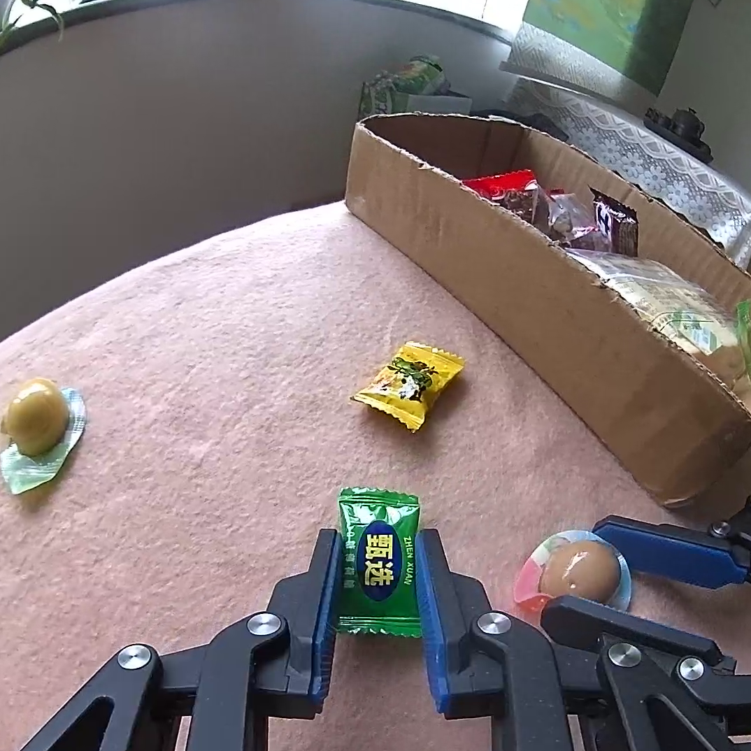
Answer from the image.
estimated width of the yellow packet at pixel column 404, row 391 (centimetres) ... 2.2
deeper of the yellow packet at pixel column 404, row 391 and the green packet at pixel column 377, row 520 ... yellow packet
depth at the cardboard box at pixel column 668, row 419 (centimetres) ... 13.0
the yellow candy at pixel column 35, row 422 range from camera (centimetres) ... 11.8
